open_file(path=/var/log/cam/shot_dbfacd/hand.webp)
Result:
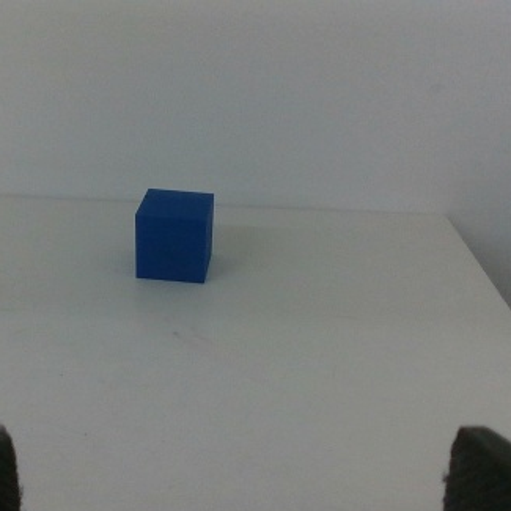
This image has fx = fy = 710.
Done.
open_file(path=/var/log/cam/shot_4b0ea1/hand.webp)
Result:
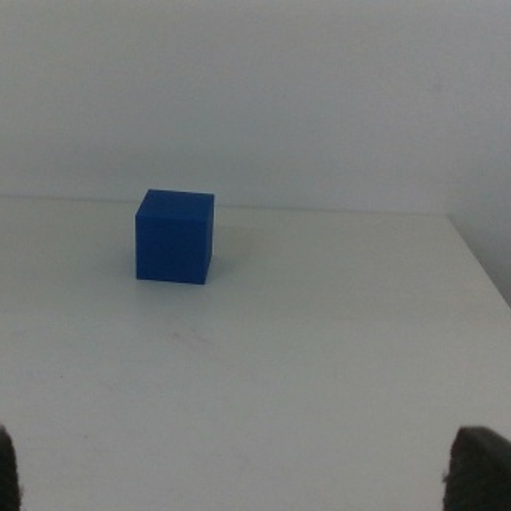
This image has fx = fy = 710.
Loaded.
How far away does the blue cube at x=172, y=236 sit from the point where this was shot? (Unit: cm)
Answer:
48.8
